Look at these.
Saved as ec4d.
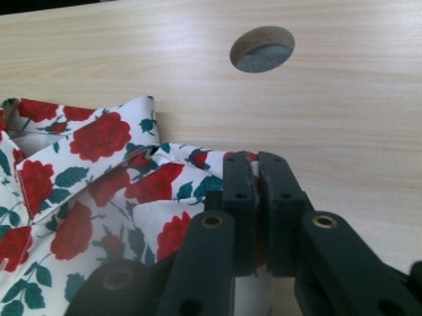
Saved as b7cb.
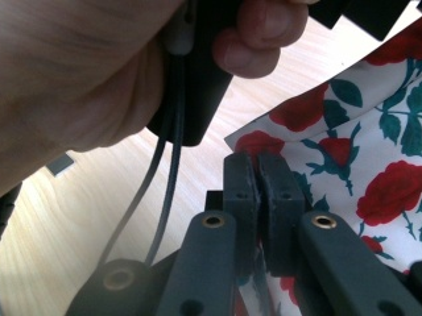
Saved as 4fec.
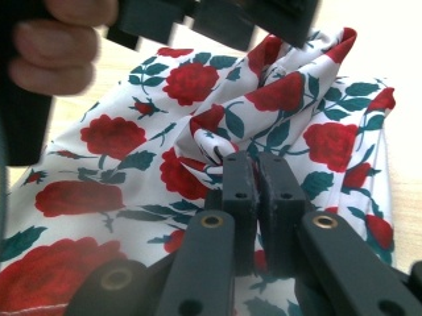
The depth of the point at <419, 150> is 161 mm.
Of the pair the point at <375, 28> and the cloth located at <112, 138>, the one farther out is the point at <375, 28>.
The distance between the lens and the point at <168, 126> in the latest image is 195 mm.
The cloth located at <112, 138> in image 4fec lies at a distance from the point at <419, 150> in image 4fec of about 188 mm.
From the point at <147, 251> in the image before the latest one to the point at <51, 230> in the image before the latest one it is 81 mm.
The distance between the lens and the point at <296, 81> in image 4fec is 141 mm.
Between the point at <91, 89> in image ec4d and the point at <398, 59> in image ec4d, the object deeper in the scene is the point at <91, 89> in image ec4d.
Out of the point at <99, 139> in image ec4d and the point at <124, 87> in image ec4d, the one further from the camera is the point at <124, 87> in image ec4d.
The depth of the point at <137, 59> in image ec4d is 260 mm.
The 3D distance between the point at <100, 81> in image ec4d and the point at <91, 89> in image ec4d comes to 11 mm.
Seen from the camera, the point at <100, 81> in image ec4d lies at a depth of 263 mm.
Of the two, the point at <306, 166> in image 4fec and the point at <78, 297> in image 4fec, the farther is the point at <306, 166> in image 4fec.
